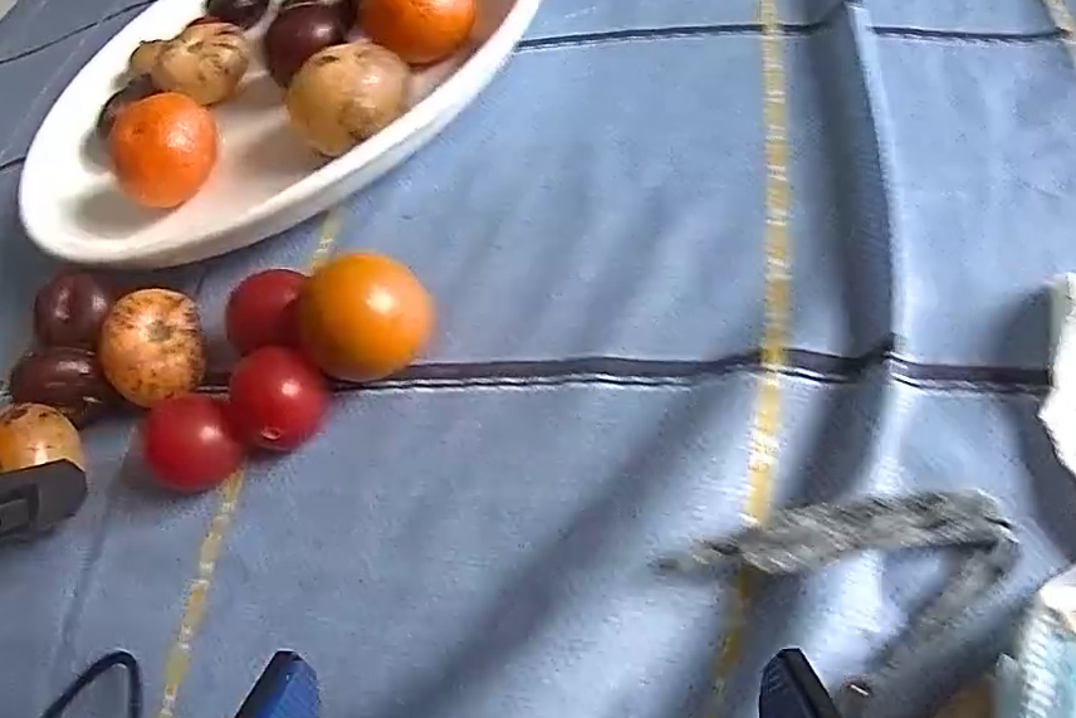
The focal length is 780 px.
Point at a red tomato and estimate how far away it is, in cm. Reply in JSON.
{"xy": [275, 386], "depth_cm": 20.9}
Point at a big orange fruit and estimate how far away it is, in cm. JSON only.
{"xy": [415, 11], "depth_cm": 25.8}
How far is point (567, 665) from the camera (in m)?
0.177
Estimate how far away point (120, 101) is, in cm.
30.2
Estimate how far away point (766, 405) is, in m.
0.195
